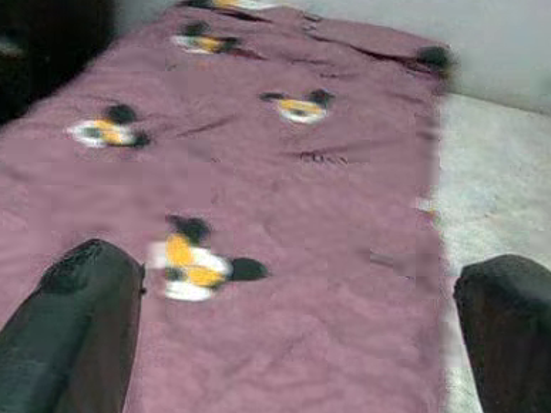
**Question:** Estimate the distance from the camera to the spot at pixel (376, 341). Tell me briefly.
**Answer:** Roughly 0.574 metres.

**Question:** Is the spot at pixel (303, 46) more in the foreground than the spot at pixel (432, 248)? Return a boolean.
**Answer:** false

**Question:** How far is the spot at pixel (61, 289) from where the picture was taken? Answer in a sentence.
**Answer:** It's 0.075 metres away.

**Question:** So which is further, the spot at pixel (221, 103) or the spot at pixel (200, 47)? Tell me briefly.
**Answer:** The spot at pixel (200, 47).

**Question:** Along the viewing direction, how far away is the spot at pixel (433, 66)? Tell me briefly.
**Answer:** Roughly 1.173 metres.

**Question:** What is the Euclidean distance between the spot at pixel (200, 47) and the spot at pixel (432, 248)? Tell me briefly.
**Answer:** Approximately 0.652 metres.

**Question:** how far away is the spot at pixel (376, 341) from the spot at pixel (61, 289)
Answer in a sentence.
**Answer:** They're about 0.530 metres apart.

